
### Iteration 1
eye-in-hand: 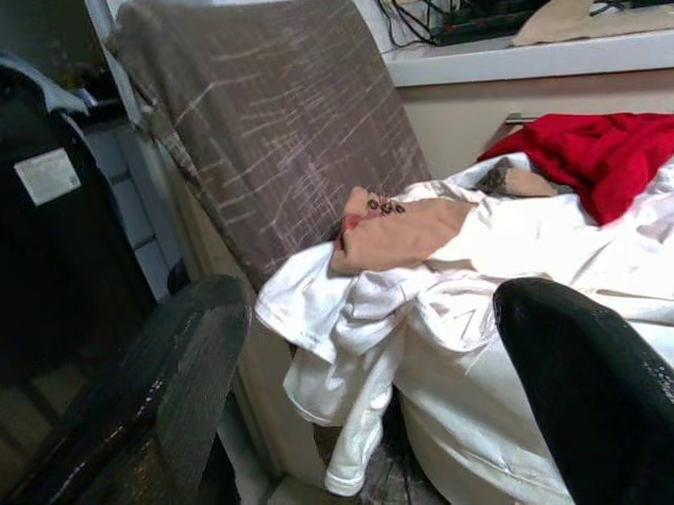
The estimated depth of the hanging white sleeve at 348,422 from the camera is 348 millimetres.
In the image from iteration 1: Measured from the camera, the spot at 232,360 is 95 millimetres away.

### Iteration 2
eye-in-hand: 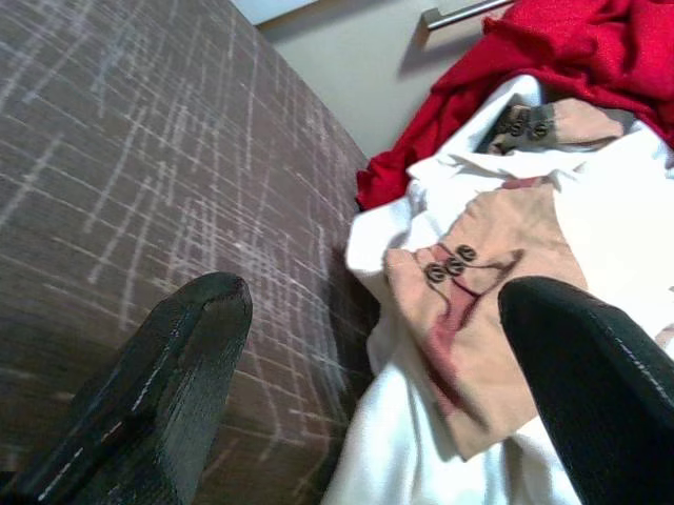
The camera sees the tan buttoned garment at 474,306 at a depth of 199 millimetres.
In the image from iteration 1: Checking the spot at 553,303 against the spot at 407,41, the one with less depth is the spot at 553,303.
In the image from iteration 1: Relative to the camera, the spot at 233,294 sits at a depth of 93 millimetres.
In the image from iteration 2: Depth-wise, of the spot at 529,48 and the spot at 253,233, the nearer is the spot at 253,233.
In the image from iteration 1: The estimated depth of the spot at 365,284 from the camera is 306 millimetres.
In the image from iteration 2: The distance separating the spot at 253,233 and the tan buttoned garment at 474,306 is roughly 131 millimetres.
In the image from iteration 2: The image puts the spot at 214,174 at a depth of 247 millimetres.
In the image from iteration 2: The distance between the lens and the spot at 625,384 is 62 millimetres.
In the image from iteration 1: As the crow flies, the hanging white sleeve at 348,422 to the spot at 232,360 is 279 millimetres.
